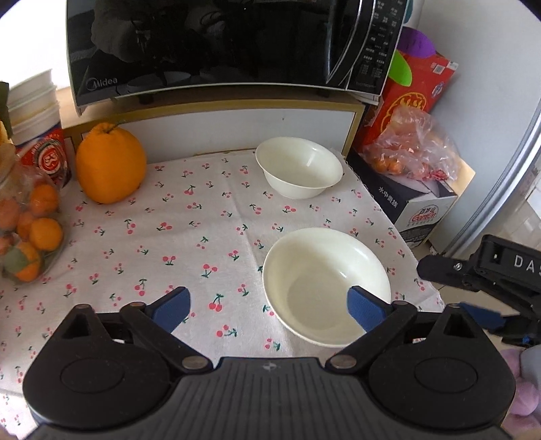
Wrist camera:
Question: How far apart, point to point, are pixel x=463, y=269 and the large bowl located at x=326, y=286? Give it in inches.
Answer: They're about 6 inches apart.

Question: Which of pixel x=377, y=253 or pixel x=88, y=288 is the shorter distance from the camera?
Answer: Looks like pixel x=88, y=288.

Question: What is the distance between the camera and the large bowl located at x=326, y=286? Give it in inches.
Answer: About 10 inches.

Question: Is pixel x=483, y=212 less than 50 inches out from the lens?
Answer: Yes.

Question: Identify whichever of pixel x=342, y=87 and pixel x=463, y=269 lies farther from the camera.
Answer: That would be pixel x=342, y=87.

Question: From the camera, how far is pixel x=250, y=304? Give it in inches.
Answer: 9 inches.

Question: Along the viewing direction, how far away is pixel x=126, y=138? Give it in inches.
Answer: 10 inches or so.

